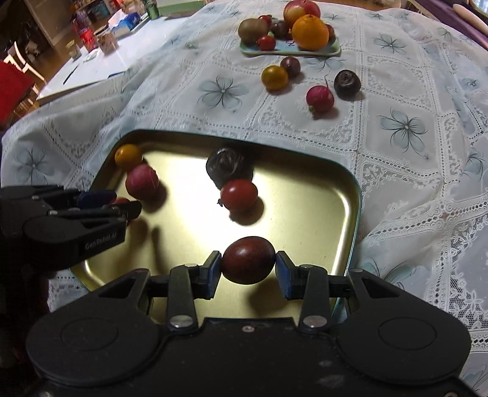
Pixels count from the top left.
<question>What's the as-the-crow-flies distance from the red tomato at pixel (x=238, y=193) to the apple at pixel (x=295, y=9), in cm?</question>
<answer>Straight line: 38.6 centimeters.</answer>
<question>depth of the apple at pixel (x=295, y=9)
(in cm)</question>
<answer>That's 31.3 centimeters.</answer>
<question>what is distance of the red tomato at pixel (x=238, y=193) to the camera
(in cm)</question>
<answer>It's 21.6 centimeters away.</answer>
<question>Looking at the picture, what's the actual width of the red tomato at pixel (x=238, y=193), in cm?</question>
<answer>Maybe 3.3 centimeters.</answer>
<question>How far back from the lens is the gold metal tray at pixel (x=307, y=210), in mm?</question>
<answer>Close to 225 millimeters.</answer>
